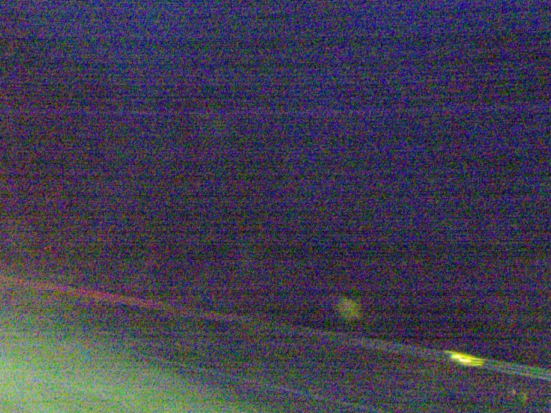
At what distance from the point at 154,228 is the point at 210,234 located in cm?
591

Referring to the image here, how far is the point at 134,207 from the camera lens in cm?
3281

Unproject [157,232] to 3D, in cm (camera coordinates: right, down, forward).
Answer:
(-668, 139, 3311)

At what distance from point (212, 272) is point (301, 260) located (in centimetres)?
579

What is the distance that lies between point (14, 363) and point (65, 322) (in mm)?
6762

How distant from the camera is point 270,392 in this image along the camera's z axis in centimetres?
883

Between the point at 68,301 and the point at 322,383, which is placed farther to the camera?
the point at 68,301

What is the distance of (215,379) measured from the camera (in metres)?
9.08

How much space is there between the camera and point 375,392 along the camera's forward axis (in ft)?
36.3

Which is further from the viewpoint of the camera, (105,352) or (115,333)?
(115,333)

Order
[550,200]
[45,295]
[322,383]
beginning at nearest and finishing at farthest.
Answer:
1. [322,383]
2. [45,295]
3. [550,200]

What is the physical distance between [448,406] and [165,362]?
4978 mm

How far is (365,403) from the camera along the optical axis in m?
8.76

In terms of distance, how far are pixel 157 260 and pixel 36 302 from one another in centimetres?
922

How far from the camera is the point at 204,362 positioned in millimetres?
10971

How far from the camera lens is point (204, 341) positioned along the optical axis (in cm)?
1707

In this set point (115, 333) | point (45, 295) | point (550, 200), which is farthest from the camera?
point (550, 200)

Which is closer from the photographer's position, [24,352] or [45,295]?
[24,352]

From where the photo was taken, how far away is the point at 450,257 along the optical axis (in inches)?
1291

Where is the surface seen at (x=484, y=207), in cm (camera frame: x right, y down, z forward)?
(1484, 23, 4538)

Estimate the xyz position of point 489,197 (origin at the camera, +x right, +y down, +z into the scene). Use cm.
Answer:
(1508, -45, 4506)

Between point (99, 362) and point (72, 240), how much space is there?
2845 centimetres

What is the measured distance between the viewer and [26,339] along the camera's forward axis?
1036cm
